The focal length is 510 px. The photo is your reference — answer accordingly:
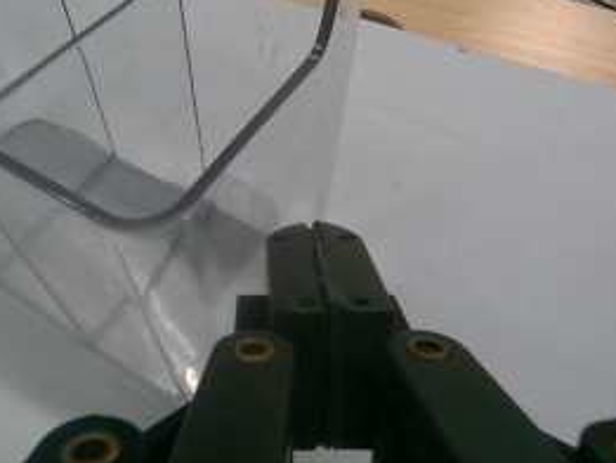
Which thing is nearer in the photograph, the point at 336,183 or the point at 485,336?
the point at 485,336

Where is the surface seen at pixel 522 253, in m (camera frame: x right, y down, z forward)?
(0.067, 0.007, 0.168)

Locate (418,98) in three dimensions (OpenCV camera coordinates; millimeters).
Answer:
(44, -53, 209)

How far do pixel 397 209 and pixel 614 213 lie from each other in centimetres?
7.3

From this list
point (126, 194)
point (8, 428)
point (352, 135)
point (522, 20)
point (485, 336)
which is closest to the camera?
point (8, 428)

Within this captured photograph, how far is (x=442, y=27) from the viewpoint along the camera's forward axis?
0.272 metres

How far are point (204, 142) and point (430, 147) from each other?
0.275 feet

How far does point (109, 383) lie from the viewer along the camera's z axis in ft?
0.439

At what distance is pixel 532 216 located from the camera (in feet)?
0.581

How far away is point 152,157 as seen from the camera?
18.3cm

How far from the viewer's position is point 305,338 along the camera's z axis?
3.05 inches

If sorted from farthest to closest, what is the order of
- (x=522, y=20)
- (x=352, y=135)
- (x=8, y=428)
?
1. (x=522, y=20)
2. (x=352, y=135)
3. (x=8, y=428)

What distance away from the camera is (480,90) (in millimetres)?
214

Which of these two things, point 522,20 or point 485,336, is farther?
point 522,20

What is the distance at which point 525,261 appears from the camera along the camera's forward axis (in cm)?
16.6

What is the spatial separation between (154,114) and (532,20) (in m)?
0.205

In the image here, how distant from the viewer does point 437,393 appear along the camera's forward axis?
6.3cm

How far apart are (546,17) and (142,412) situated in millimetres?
278

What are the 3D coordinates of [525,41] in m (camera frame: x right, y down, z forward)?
(0.108, -0.095, 0.267)

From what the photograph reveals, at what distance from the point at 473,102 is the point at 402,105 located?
0.093 ft

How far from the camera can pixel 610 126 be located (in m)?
0.205

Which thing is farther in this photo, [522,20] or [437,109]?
[522,20]
